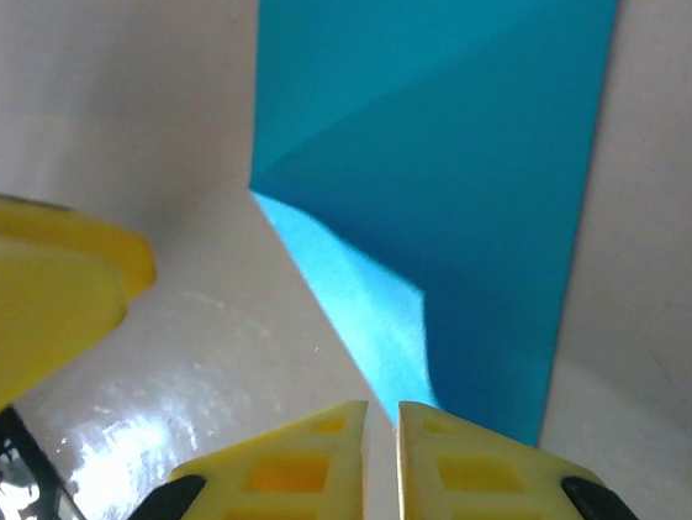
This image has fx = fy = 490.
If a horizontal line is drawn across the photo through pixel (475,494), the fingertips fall above it.
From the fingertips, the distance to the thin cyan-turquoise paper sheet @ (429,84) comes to 7.9 centimeters.
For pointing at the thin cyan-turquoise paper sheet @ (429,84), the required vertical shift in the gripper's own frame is up.
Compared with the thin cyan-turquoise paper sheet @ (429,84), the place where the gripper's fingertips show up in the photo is lower.
